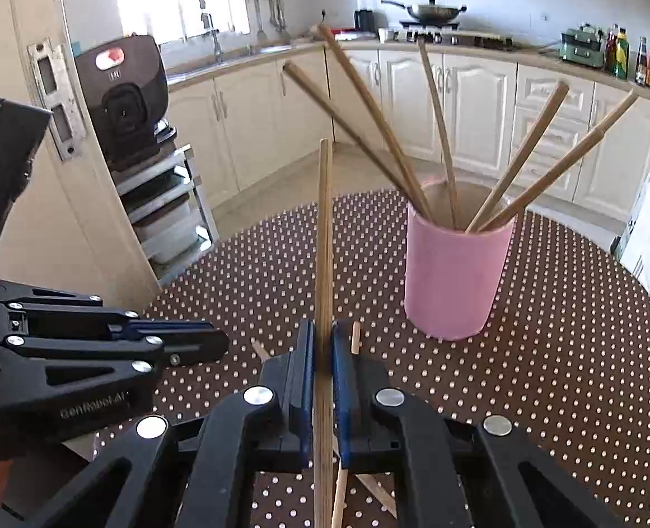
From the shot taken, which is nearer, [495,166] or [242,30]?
[495,166]

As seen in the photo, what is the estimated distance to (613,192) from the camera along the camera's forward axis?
4.052 ft

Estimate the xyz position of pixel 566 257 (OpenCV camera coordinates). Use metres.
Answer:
(0.264, -0.003, 0.313)

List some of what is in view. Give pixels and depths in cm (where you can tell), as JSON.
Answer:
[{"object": "upright chopstick", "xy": [325, 227]}, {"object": "black appliance", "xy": [126, 98], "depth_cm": 63.1}]

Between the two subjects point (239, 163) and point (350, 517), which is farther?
point (239, 163)

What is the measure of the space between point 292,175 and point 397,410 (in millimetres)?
2047

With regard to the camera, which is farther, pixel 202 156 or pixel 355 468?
pixel 202 156

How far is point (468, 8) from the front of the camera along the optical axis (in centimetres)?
152.7

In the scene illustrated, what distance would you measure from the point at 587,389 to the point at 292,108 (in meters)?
1.957

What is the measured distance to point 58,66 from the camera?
21.7 centimetres

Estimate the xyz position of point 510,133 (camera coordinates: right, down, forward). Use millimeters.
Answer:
(931, -638, 1468)

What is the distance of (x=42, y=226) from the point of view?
263mm

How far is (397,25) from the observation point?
1880 millimetres

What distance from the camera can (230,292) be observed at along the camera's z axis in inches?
13.01

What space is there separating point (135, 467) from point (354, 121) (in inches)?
86.65

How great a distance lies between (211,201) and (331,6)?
1.781 metres

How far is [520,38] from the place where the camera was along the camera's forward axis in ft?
4.782

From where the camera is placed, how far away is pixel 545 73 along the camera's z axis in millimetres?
1169
